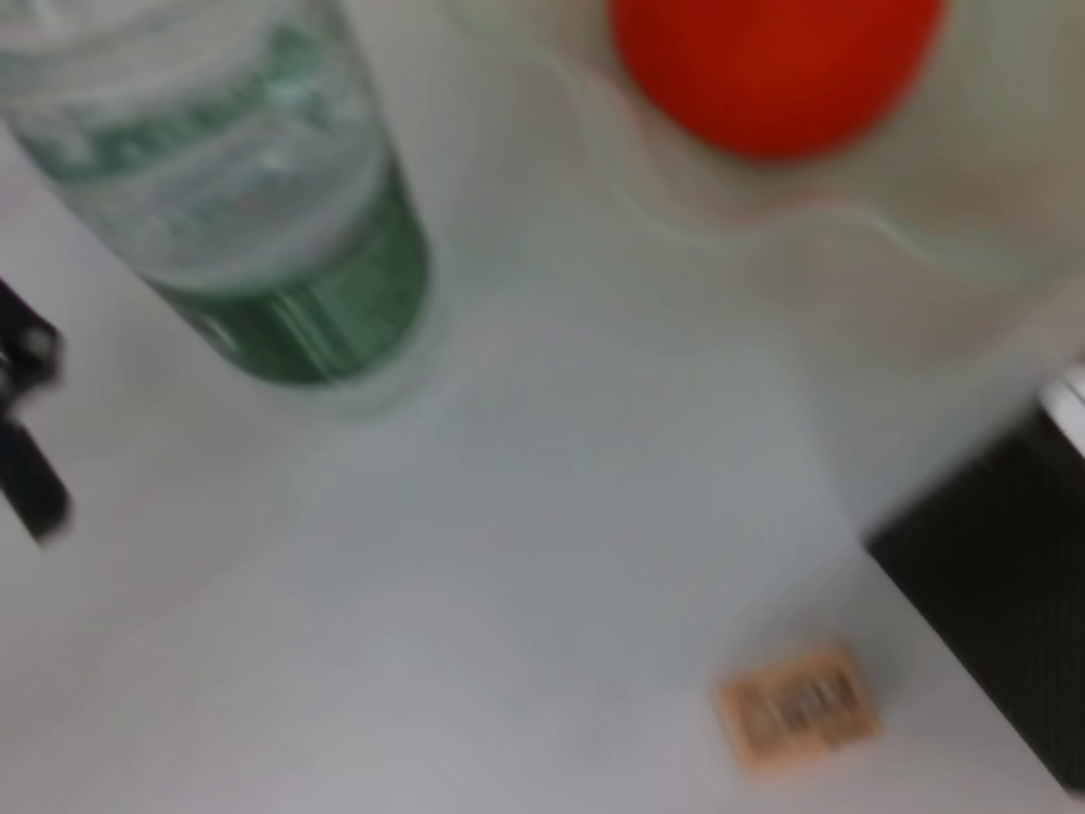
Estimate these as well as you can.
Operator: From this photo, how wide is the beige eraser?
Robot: 2.2 centimeters
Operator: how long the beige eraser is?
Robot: 3.2 centimeters
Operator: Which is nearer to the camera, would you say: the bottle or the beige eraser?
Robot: The bottle
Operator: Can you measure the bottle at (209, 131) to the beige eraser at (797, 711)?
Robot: 17.1 centimeters
